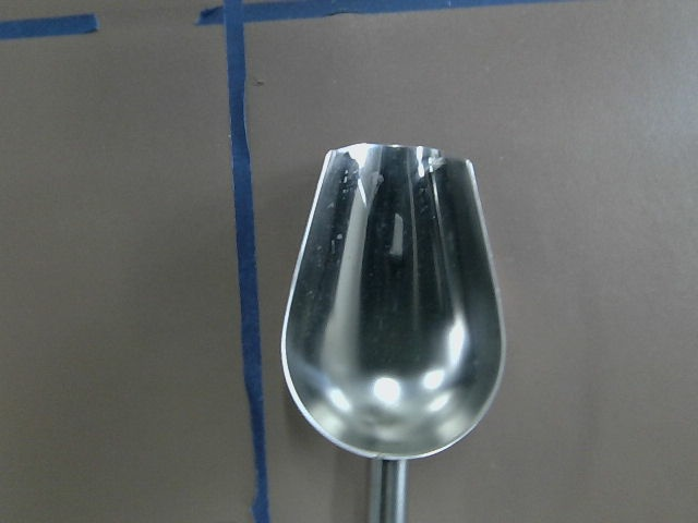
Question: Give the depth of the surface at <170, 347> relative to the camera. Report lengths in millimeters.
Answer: About 264 millimetres.

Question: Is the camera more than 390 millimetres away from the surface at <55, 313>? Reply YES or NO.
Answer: NO.

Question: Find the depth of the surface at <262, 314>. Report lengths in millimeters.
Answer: About 264 millimetres.

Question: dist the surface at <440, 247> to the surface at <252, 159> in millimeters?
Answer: About 108 millimetres.

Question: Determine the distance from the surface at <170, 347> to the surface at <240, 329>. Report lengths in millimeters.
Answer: About 38 millimetres.

